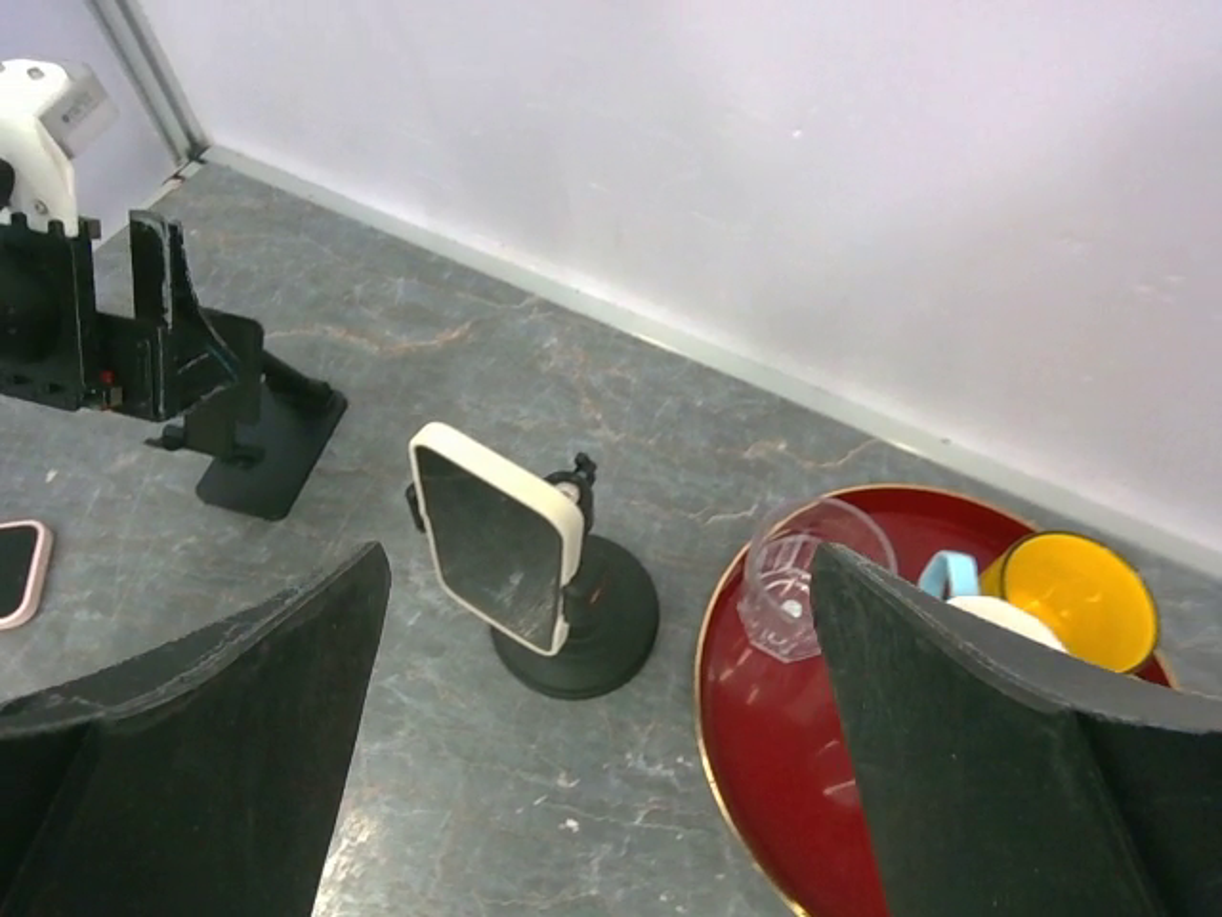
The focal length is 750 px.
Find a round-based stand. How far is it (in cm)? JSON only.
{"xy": [617, 650], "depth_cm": 47.3}
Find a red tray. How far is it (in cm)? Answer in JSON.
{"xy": [778, 768], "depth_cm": 44.9}
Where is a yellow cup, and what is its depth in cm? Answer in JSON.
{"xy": [1062, 577], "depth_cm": 45.3}
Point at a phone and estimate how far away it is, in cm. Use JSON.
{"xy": [35, 539], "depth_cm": 50.6}
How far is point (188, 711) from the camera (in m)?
0.078
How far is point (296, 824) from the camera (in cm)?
10.6
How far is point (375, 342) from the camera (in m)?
0.616
